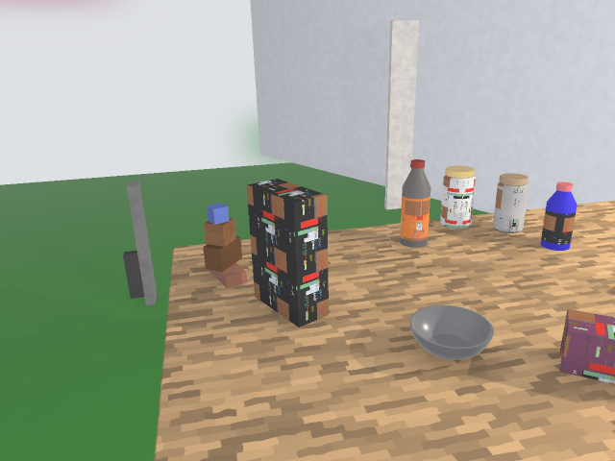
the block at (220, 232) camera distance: 911 mm.
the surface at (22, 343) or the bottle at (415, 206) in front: The bottle at (415, 206).
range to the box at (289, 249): 742 mm.
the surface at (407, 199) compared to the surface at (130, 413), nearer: The surface at (407, 199).
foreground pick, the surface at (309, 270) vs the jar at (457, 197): The surface at (309, 270).
